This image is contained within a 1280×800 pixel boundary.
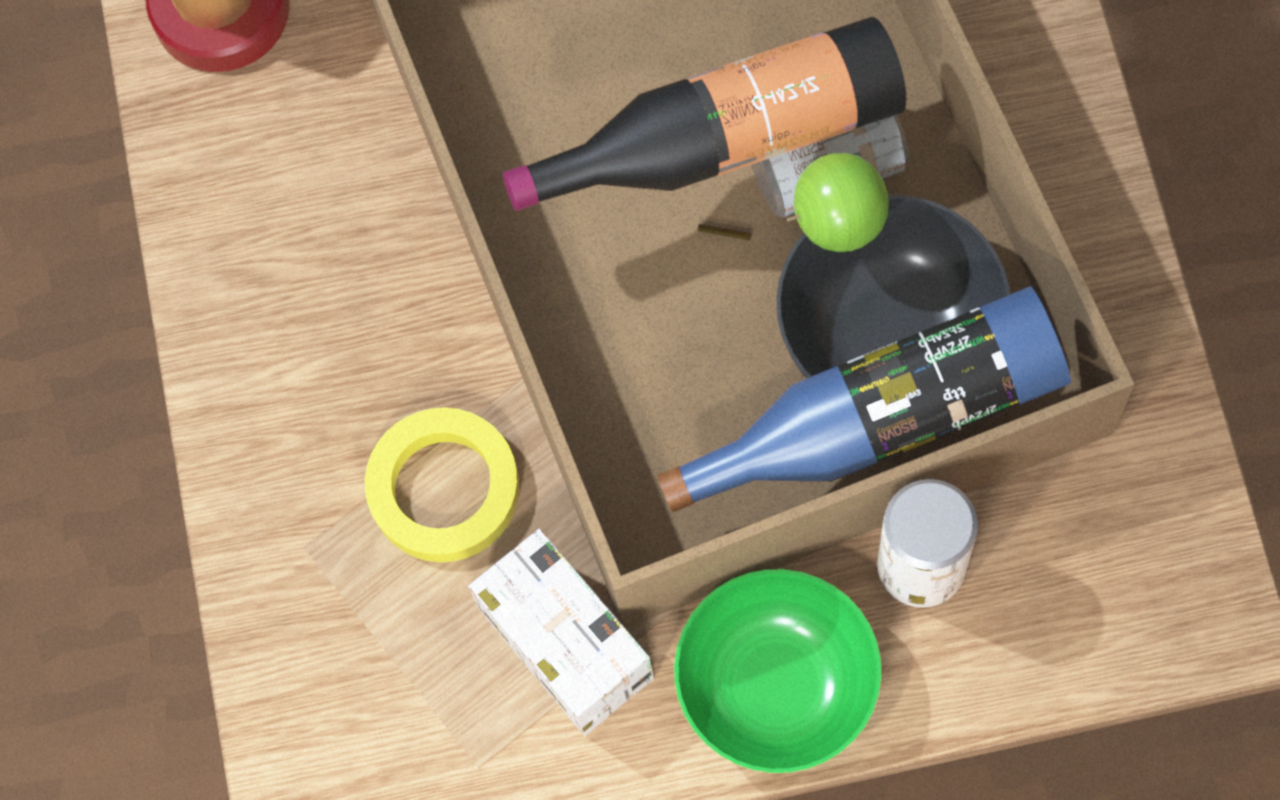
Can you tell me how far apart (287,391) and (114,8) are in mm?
369

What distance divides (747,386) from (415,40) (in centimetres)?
40.0

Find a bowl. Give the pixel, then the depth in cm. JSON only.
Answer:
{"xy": [777, 671], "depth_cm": 189.9}

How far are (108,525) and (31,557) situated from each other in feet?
0.30

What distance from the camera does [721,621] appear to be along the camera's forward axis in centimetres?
189.6

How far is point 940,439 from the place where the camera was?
1948mm

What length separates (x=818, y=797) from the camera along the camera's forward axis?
8.997 ft

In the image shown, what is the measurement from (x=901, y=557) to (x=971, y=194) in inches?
13.75

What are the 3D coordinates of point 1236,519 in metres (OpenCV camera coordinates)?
(0.448, 0.090, 1.922)

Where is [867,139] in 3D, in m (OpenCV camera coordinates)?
(0.173, -0.199, 1.953)

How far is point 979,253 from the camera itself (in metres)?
1.95

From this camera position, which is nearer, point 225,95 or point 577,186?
point 577,186

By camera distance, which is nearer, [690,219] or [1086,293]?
[1086,293]

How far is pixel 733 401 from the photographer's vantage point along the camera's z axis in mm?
1966

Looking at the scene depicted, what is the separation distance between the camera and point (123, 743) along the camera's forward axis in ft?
9.18

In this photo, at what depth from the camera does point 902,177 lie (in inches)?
79.39

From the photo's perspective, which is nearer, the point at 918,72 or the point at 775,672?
the point at 775,672

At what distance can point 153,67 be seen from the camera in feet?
6.84
